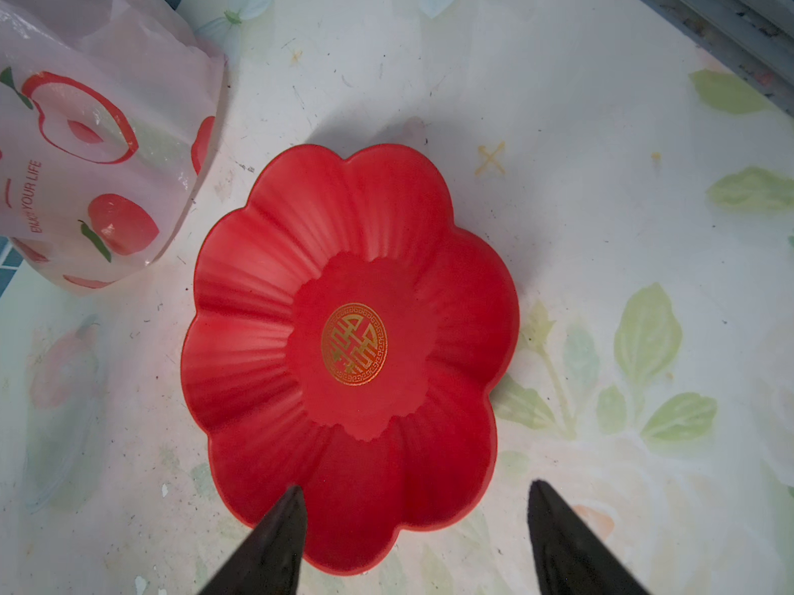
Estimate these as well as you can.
The arm's lateral step to align the jaws with the pale-pink plastic bag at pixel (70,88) is 24.5 cm left.
To be level with the pale-pink plastic bag, the gripper must still advance 22.9 cm.
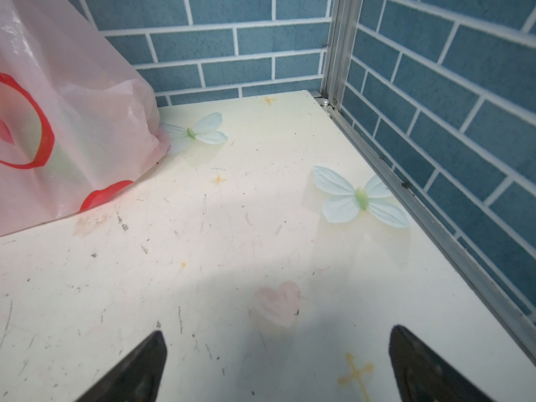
The arm's lateral step to align the jaws with the pale-pink plastic bag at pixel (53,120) is 17.4 cm left.
To be level with the pale-pink plastic bag, the gripper must still advance 13.2 cm.
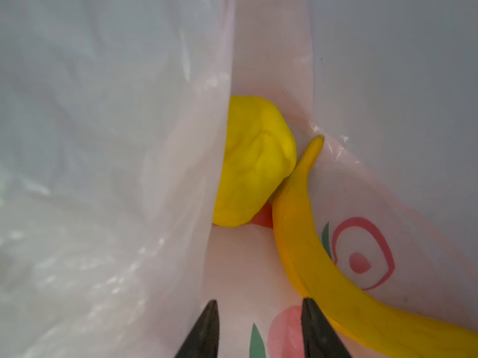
The arm's lateral step to align the jaws with the yellow banana at pixel (423,341) is 11.6 cm right.
To be level with the yellow banana at pixel (423,341), the gripper must still advance 2.9 cm.
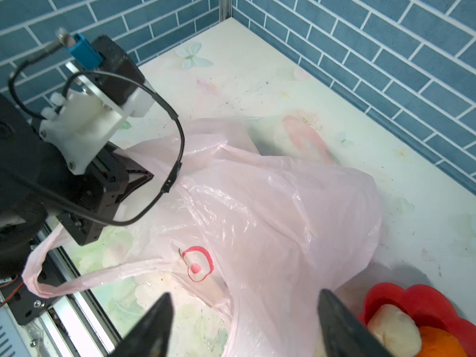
The arm's lateral step to align the jaws with the red plate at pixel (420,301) is 31.0 cm right.
To be level with the red plate, the gripper must still advance 16.2 cm.
